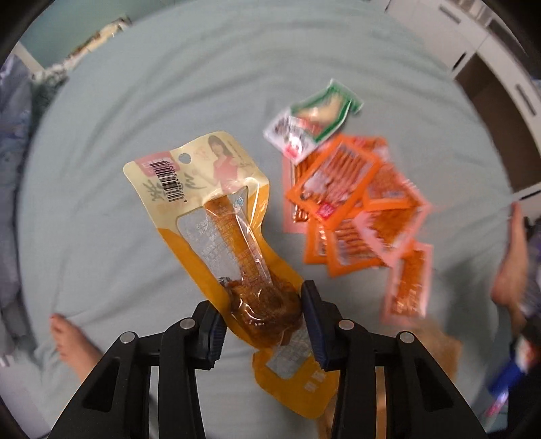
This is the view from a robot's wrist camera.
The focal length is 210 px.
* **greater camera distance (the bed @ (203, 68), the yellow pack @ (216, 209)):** the bed
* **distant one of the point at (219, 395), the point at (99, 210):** the point at (99, 210)
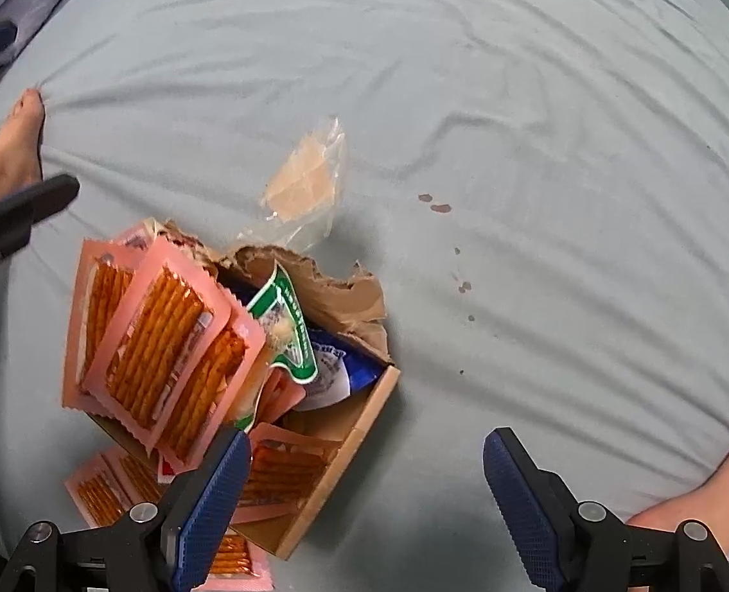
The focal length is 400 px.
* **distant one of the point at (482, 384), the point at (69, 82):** the point at (69, 82)
